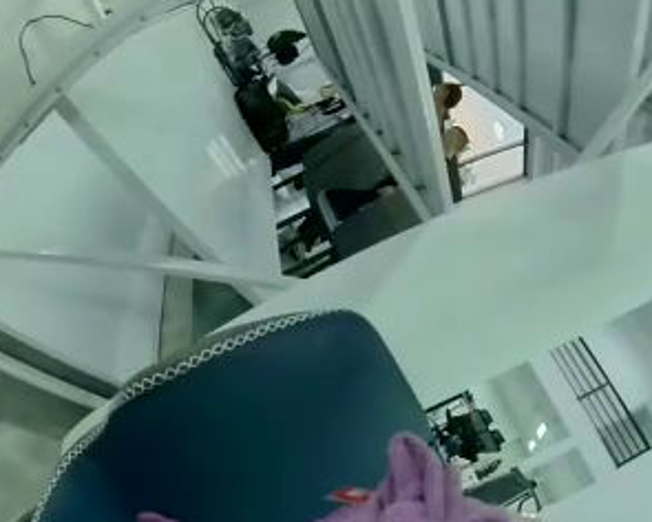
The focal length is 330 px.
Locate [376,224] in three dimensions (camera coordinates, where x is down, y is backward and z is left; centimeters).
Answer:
(-13.9, -128.2, -18.4)

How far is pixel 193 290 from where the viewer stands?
1.055m

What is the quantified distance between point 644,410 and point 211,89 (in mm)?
6701

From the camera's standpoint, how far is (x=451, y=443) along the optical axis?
12.714ft

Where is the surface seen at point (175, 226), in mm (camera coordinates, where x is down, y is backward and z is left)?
(-59, -549, 232)

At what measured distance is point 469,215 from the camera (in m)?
0.515

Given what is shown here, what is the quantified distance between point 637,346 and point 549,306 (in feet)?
21.581

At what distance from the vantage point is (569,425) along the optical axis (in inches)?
159.24

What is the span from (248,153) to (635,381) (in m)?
6.514

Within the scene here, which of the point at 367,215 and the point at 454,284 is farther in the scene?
the point at 367,215

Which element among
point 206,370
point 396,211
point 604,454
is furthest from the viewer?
point 604,454

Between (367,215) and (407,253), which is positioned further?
(367,215)

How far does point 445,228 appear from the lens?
51.7 cm

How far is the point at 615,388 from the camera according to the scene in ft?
13.184

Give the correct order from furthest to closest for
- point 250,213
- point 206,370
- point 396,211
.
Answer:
point 396,211 → point 250,213 → point 206,370

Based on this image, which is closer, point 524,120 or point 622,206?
point 622,206

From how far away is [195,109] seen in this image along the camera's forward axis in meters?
0.804

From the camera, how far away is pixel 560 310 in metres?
0.430

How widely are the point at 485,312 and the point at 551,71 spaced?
0.720 m

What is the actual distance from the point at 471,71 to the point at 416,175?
0.672 m

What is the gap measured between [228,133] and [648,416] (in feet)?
21.785

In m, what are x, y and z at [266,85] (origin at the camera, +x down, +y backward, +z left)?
(-0.673, -1.342, 0.249)

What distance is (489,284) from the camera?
42.7cm
